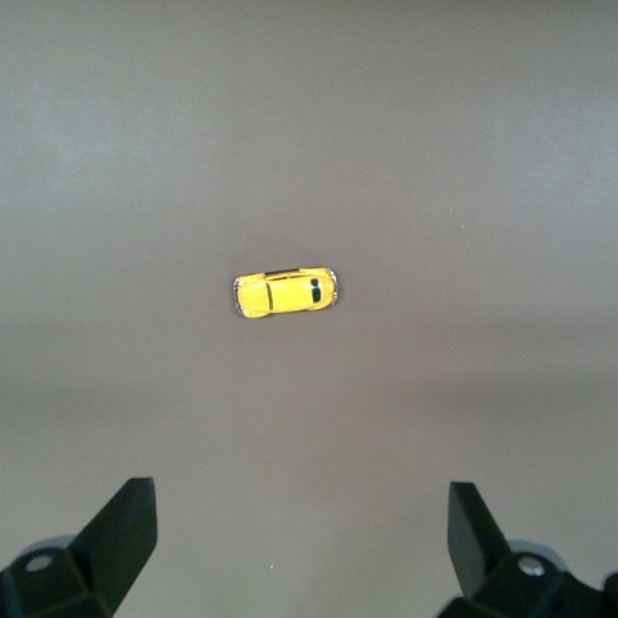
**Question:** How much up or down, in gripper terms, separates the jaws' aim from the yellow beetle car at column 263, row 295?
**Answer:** 3.3 centimetres up

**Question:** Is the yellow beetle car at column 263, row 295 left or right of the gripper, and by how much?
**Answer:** 6.6 centimetres left

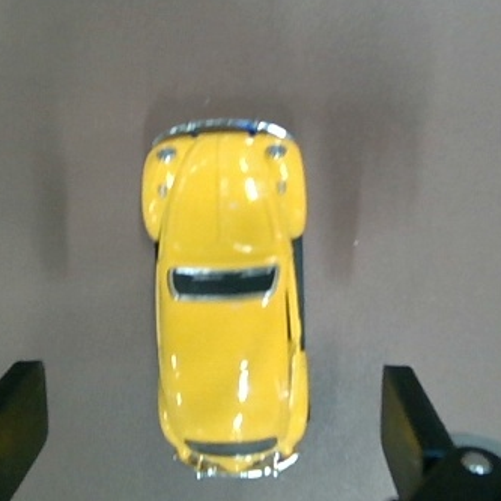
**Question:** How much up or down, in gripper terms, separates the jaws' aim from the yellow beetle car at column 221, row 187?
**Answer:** 5.5 centimetres up

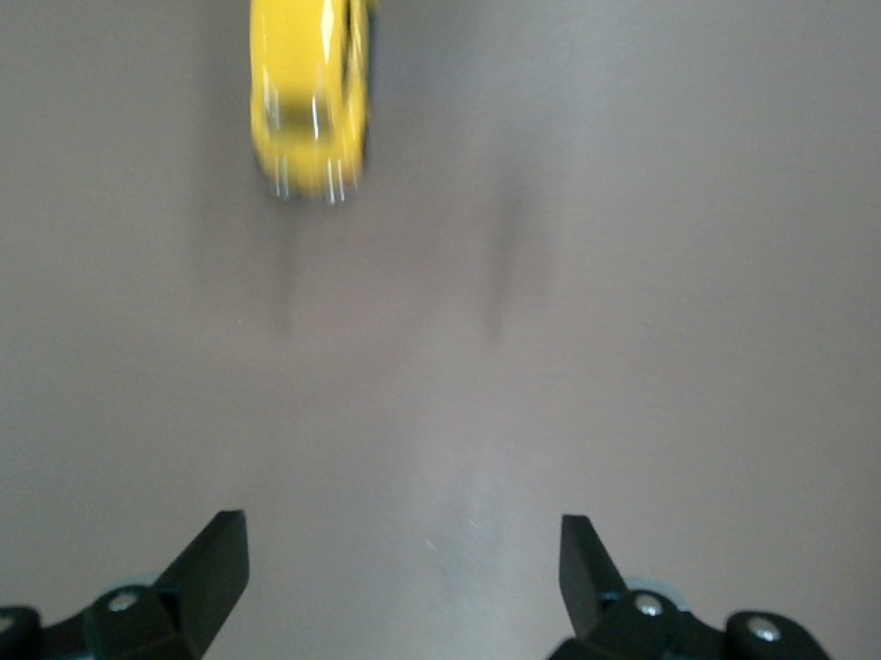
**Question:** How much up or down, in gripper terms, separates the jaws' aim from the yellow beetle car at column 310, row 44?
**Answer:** 15.4 centimetres up

